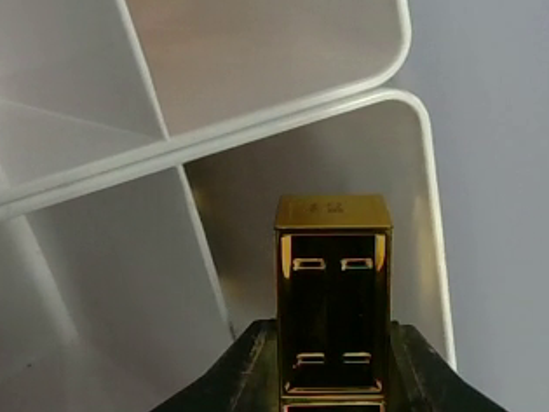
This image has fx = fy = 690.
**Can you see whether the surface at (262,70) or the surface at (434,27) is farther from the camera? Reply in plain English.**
I'd go with the surface at (434,27).

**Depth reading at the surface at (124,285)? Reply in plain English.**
Roughly 190mm from the viewpoint.

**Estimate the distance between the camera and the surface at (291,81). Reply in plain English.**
The surface at (291,81) sits about 144mm away.

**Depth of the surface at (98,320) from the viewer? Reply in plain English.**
Depth: 235mm.

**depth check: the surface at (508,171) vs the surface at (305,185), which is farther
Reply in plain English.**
My answer is the surface at (508,171).

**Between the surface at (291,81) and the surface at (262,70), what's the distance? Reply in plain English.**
roughly 12mm

